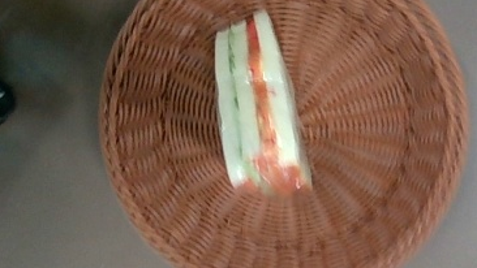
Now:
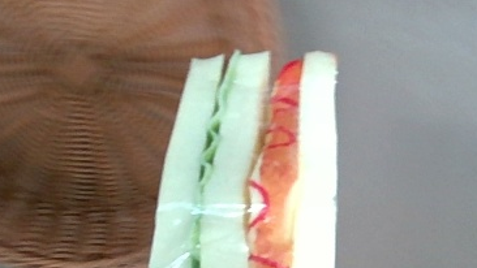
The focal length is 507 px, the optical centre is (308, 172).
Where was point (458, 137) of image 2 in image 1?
out of view
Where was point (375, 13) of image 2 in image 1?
out of view
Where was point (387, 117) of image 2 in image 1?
out of view
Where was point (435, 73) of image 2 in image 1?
out of view
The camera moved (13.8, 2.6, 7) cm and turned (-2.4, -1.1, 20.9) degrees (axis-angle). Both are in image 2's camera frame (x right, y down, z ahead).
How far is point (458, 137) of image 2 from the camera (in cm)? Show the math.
In image 1: out of view, so can't triangulate
Depth by eye: about 40.0 cm
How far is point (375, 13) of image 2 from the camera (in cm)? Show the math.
In image 1: out of view, so can't triangulate
Depth by eye: about 37.4 cm
